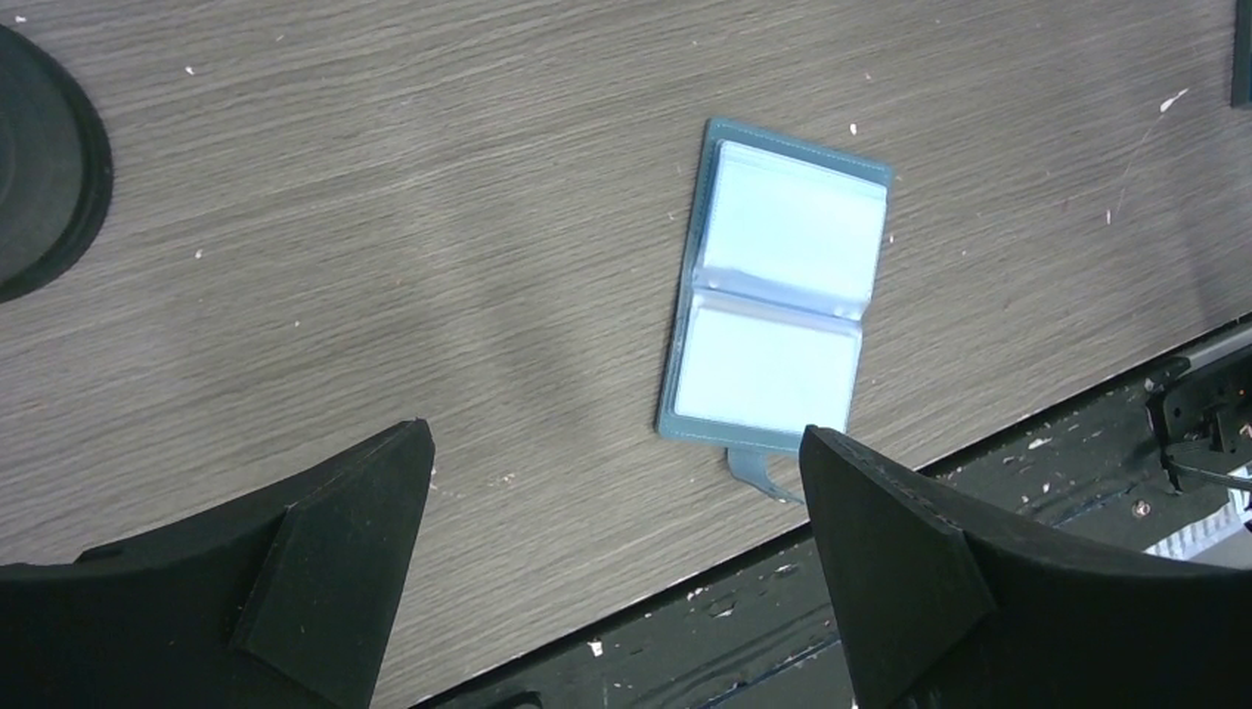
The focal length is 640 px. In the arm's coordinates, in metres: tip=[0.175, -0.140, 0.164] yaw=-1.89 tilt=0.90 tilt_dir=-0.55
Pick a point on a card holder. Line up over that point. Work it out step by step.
Card holder: at (789, 210)
Spot straight below the gripper: (525, 393)
Gap right in the picture: about 0.127 m
Gap up in the picture: about 0.088 m
Picture right, in the arm's axes = (cos(yaw), sin(yaw)) = (cos(-1.89), sin(-1.89)) = (-0.314, -0.949)
Picture up, in the arm's axes = (-sin(yaw), cos(yaw)) = (0.949, -0.314)
Move = gap right * picture right + gap up * picture up = 0.127 * (-0.314, -0.949) + 0.088 * (0.949, -0.314) = (0.044, -0.148) m
Goal = tip + move = (0.175, -0.140) + (0.044, -0.148) = (0.219, -0.288) m
Distance to move = sqrt(0.044^2 + (-0.148)^2) = 0.154 m
Lined up before moving (within 0.02 m)? 0.154 >= 0.02, so no
